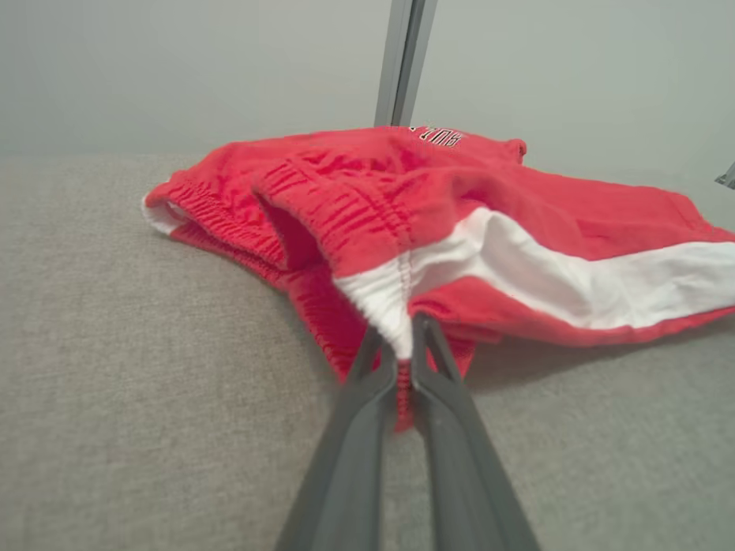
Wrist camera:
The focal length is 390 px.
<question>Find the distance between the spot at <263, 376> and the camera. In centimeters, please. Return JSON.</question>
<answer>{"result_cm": 14.5}</answer>
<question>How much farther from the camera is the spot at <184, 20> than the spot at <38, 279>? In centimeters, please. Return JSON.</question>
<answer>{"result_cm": 30.3}</answer>
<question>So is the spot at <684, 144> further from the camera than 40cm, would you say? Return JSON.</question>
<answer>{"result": true}</answer>
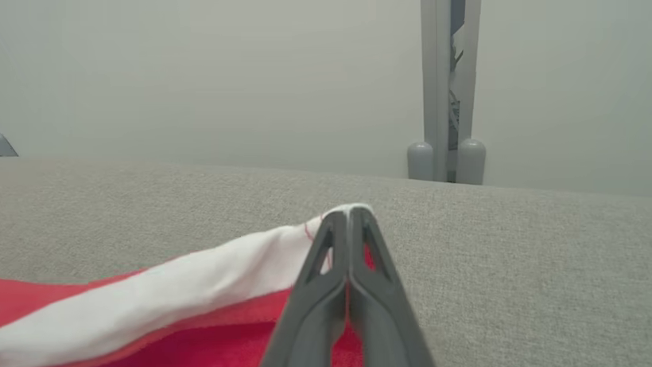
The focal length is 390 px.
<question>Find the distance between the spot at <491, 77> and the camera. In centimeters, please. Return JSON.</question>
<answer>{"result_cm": 50.5}</answer>
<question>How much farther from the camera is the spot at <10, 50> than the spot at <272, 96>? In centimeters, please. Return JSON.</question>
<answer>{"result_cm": 12.3}</answer>
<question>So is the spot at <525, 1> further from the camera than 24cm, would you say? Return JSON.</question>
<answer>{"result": true}</answer>
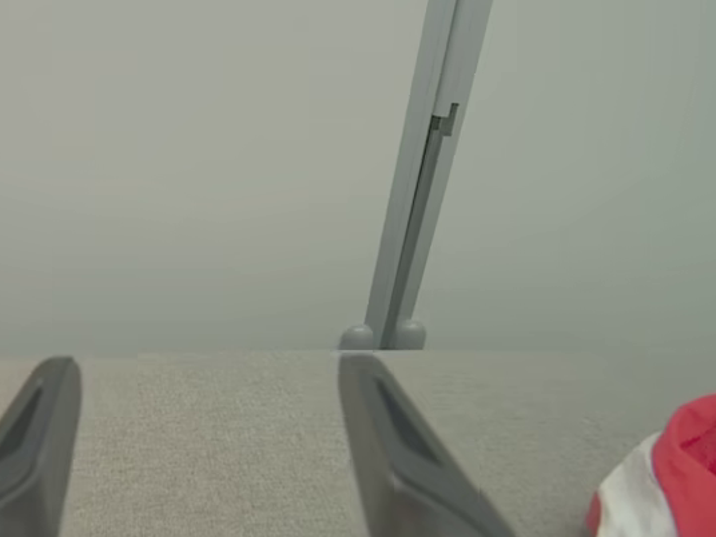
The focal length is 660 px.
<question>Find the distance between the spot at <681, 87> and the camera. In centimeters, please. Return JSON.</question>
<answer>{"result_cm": 83.6}</answer>
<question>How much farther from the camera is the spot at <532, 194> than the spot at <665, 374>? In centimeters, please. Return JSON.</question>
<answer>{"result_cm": 28.7}</answer>
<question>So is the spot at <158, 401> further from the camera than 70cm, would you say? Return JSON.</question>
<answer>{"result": false}</answer>
